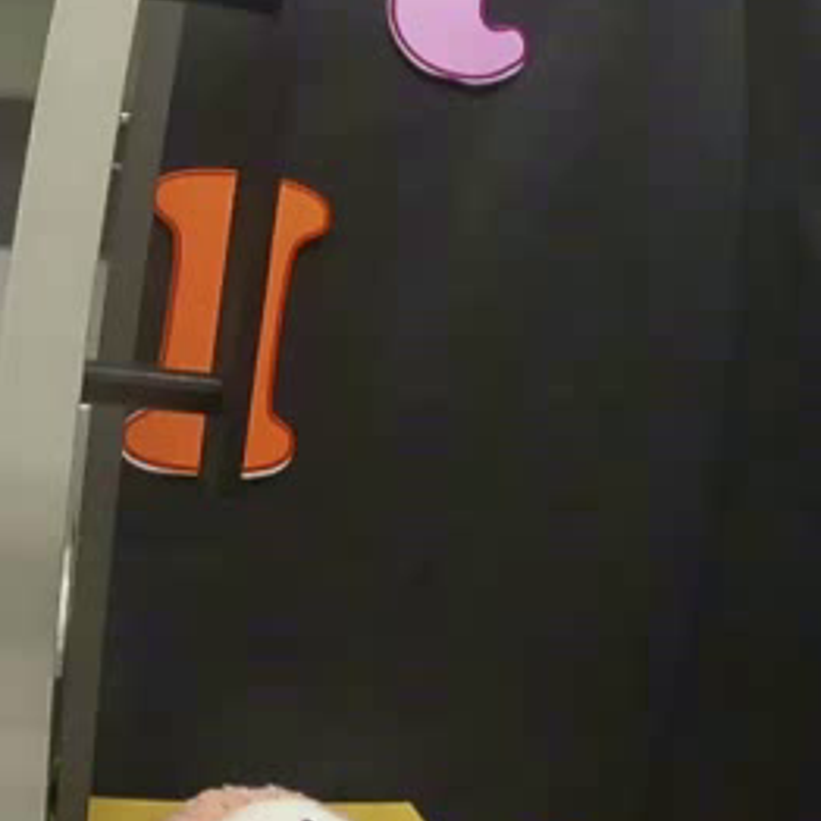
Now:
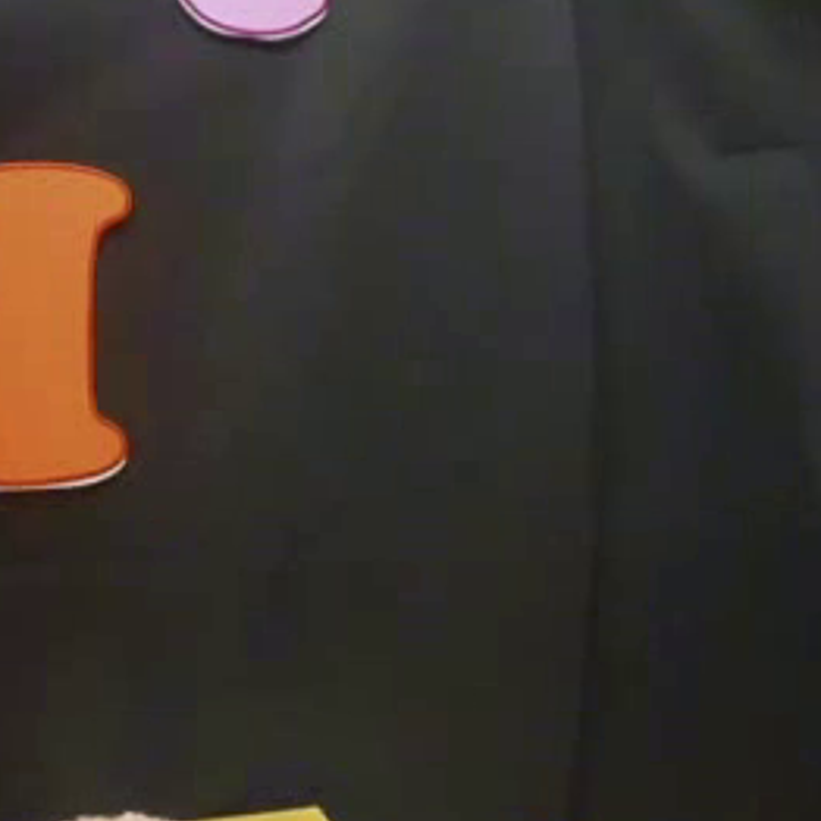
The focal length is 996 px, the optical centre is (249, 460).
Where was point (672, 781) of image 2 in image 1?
[734, 812]
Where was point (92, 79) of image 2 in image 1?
[307, 100]
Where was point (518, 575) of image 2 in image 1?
[625, 606]
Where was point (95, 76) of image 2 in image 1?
[310, 97]
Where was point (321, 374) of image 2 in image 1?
[481, 402]
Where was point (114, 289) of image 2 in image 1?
[303, 301]
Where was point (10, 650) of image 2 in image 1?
[159, 626]
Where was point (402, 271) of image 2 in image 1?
[565, 315]
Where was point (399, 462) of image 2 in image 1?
[538, 490]
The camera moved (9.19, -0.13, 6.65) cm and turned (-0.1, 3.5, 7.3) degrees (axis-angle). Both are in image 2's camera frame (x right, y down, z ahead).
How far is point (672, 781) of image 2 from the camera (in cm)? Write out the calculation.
Same point in image 1: (734, 812)
Lens distortion: too large to triangulate
Estimated depth: about 89.6 cm
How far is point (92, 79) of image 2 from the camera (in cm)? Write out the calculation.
Same point in image 1: (307, 100)
Lens distortion: too large to triangulate
Estimated depth: about 81.4 cm
